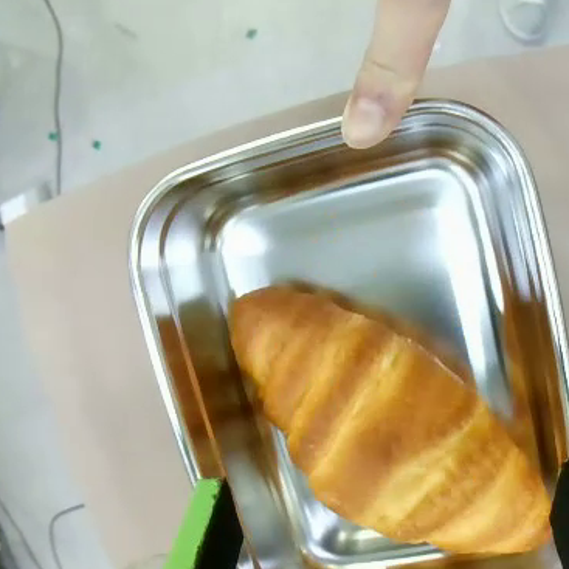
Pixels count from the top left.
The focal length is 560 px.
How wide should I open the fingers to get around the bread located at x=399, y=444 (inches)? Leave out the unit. 2.5
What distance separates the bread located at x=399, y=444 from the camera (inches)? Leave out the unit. 7.0
